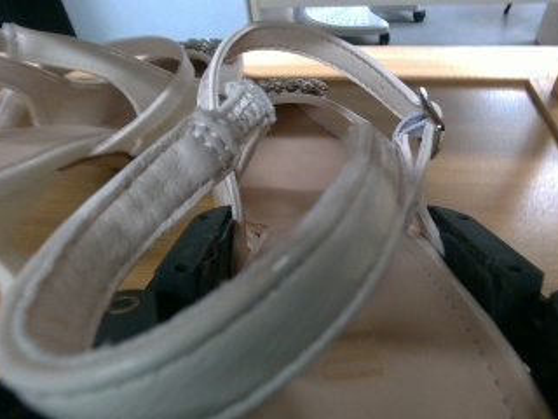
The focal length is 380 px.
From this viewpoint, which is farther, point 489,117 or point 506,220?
point 489,117

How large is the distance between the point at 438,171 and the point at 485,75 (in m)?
0.110

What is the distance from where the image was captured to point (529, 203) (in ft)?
0.560

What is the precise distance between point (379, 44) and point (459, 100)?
1637mm

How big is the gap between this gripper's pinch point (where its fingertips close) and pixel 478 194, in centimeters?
10.7

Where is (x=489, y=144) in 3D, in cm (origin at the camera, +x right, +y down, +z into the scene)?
(11.7, -3.7, 20.5)

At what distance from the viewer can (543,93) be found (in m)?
0.228

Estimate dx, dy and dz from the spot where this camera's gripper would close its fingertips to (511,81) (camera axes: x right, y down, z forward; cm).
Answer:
(14.3, -9.3, 13.4)

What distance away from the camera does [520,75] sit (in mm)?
247

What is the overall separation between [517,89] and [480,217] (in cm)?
12.9

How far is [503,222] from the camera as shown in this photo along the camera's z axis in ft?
0.539

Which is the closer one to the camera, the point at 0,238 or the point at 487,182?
the point at 0,238

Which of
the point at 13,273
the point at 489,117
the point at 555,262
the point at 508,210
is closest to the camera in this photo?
the point at 13,273

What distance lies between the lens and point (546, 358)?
0.201 feet

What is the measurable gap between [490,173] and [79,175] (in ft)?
0.742

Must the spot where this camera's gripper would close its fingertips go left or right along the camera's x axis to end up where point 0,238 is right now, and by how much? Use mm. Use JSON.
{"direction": "left", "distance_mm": 107}

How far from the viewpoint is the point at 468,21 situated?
1800 millimetres

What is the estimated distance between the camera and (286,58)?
303 mm

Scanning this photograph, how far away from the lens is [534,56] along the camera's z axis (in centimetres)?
27.2

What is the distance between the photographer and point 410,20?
187.5 cm

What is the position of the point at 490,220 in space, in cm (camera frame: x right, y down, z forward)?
(9.6, 0.5, 16.6)

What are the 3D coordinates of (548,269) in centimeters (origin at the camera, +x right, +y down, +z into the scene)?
(10.7, 2.4, 14.5)

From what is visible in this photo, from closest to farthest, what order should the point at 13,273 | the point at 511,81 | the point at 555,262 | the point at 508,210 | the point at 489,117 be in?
the point at 13,273 → the point at 555,262 → the point at 508,210 → the point at 489,117 → the point at 511,81

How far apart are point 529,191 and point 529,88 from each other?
104 millimetres
